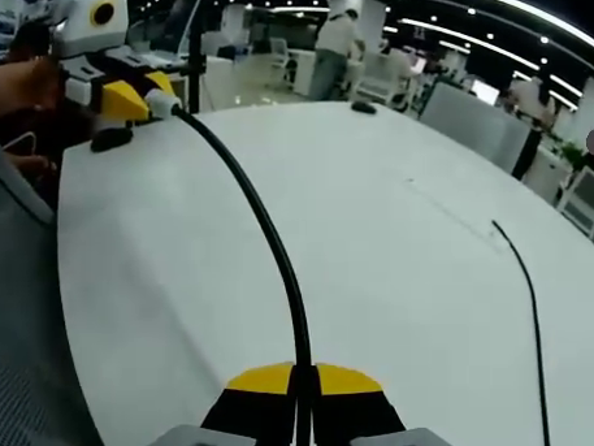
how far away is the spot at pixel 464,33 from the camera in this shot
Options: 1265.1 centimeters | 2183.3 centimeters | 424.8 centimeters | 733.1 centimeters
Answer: 424.8 centimeters
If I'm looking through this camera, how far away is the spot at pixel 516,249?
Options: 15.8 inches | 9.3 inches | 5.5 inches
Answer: 15.8 inches
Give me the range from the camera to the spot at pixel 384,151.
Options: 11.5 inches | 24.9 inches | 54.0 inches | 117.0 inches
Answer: 24.9 inches
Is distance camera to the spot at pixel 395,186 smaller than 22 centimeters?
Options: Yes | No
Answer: No
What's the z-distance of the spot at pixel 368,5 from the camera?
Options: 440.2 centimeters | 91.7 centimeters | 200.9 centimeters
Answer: 440.2 centimeters
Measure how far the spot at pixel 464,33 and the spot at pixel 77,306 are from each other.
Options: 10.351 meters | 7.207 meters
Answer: 7.207 meters
